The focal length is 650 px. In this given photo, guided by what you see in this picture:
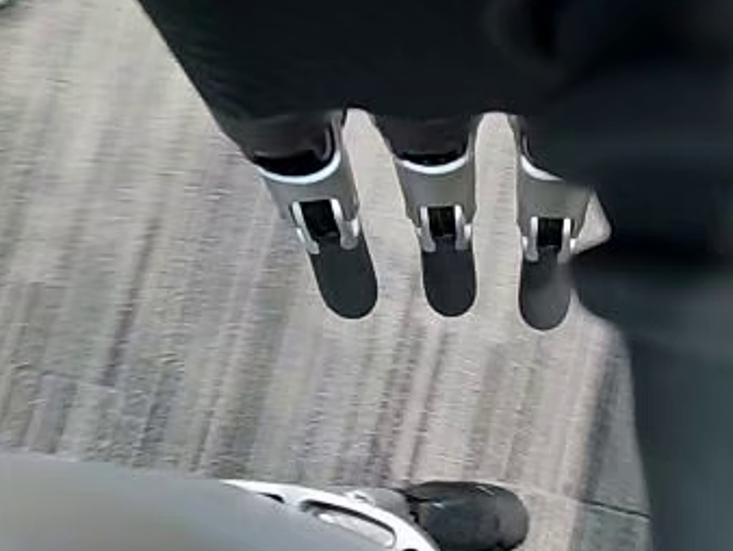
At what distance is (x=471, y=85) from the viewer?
8.2 cm

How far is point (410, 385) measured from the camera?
2.102 feet

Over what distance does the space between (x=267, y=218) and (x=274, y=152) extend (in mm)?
567

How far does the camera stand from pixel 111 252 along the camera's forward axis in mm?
698

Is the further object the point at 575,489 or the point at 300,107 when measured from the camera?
the point at 575,489

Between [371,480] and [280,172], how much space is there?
1.686ft

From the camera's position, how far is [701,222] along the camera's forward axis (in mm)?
58

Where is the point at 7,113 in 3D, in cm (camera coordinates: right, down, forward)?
(-34.0, -14.9, 73.9)

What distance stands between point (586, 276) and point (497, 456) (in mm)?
574

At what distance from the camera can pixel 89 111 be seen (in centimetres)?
73.9

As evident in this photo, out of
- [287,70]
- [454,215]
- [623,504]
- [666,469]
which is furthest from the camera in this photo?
[623,504]

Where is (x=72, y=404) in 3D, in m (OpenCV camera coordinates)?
(-0.272, 0.125, 0.661)

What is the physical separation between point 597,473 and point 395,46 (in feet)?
1.981

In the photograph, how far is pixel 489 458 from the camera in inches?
23.99

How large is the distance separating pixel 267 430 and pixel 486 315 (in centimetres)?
24.0

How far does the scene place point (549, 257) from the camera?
0.561 feet

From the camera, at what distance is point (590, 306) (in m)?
0.073

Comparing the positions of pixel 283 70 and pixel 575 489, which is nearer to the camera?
pixel 283 70

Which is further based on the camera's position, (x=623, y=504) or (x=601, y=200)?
(x=623, y=504)

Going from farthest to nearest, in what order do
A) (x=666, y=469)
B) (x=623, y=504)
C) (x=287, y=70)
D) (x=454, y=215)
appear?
1. (x=623, y=504)
2. (x=454, y=215)
3. (x=287, y=70)
4. (x=666, y=469)

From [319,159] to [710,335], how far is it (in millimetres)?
95

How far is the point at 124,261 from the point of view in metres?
0.695

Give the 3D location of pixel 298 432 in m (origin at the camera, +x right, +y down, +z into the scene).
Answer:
(-0.065, 0.152, 0.634)
